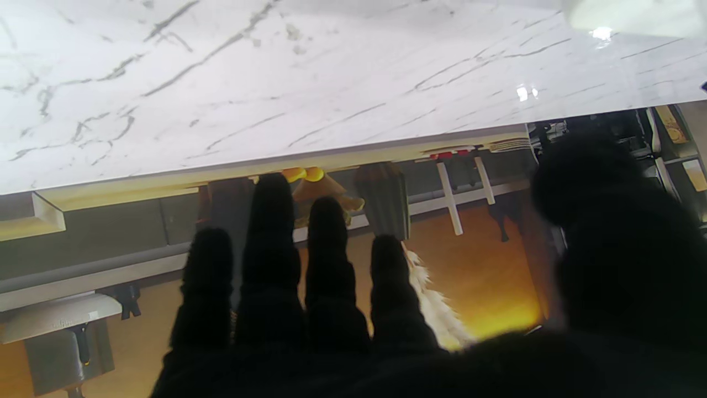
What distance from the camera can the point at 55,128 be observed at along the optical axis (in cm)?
20.4

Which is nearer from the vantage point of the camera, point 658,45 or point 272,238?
point 272,238

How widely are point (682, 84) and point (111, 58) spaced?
661 mm

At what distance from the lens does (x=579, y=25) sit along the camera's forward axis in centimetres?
14.6

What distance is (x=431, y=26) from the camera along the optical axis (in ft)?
0.591

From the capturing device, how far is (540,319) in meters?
0.779

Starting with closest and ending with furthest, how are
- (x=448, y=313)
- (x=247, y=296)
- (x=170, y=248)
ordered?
(x=247, y=296), (x=170, y=248), (x=448, y=313)

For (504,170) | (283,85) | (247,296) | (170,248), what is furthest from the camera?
(504,170)

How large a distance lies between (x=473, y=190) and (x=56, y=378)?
897mm

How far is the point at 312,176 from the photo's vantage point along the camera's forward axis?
0.642 meters

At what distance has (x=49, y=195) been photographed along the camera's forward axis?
465 millimetres

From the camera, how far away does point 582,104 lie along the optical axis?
407mm

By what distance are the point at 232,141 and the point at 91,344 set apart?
0.457m

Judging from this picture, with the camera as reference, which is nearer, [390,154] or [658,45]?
[658,45]

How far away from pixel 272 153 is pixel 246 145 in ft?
0.150

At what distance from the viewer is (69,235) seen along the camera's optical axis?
1.606ft

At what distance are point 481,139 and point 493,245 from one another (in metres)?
0.284

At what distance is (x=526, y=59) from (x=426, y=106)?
92 millimetres

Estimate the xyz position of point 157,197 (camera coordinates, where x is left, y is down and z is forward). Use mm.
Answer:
(333, -5, 539)

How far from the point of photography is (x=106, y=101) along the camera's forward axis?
0.188 m

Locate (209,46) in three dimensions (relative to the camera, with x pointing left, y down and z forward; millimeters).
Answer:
(71, -81, 159)

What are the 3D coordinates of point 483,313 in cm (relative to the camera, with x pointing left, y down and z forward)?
(-33.9, 27.5, 72.4)

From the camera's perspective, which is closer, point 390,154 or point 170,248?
point 170,248
